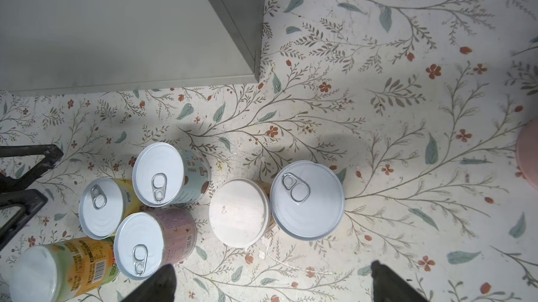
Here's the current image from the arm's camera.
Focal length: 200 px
[INFO] closer to TCP (the white-lidded can at (171, 173)/the silver pull-tab lid at (98, 196)): the white-lidded can
